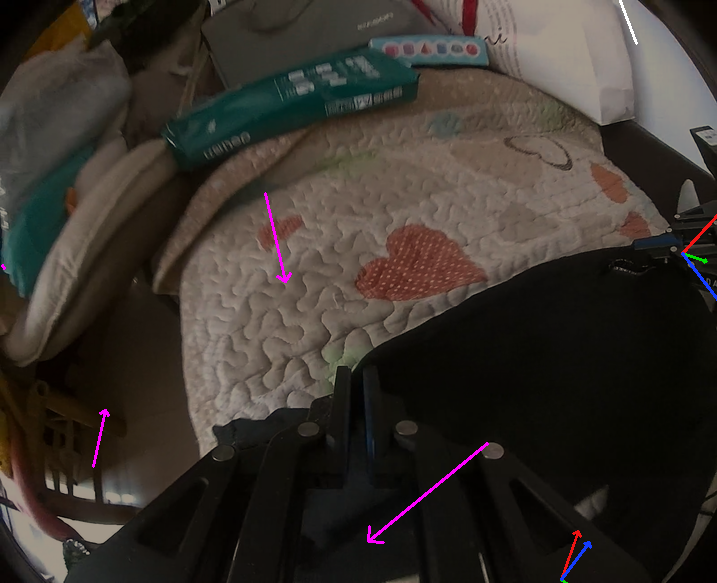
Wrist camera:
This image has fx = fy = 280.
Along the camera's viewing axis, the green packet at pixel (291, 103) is 0.25 m out.
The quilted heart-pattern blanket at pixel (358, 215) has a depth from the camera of 0.24 m.
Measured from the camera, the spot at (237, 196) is 0.28 m away.
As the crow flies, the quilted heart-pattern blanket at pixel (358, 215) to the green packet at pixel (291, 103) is 0.17 m.
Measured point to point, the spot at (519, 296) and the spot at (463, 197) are 0.15 m apart.
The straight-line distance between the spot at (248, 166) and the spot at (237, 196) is 0.04 m.
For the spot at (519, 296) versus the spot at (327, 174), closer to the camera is the spot at (519, 296).
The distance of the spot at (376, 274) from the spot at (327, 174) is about 0.17 m.
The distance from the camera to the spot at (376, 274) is 0.21 m.
